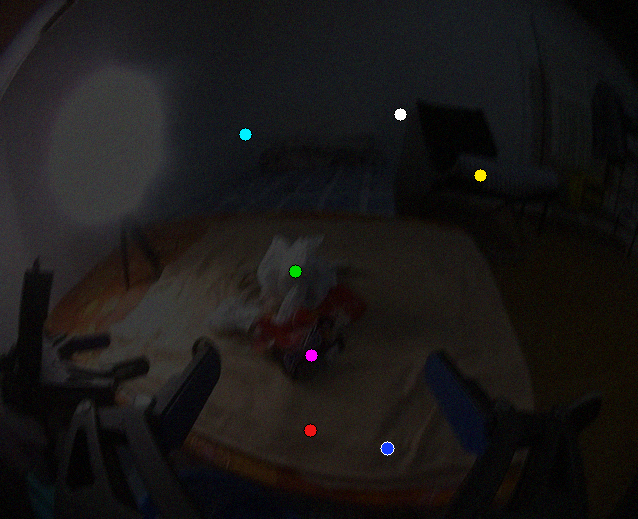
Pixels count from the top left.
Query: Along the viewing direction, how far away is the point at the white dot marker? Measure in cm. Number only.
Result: 152.0
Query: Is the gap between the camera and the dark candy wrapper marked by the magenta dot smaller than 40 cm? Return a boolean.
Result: True
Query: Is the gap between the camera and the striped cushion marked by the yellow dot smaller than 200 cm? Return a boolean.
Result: True
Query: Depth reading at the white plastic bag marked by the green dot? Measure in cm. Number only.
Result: 29.4
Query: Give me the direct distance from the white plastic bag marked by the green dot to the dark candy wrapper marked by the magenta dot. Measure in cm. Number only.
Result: 10.0
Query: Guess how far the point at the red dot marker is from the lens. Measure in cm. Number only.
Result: 20.5
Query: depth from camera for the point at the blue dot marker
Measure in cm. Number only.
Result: 18.0
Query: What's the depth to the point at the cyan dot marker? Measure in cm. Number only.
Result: 144.5
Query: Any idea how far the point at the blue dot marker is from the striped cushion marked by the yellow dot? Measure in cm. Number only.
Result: 97.9
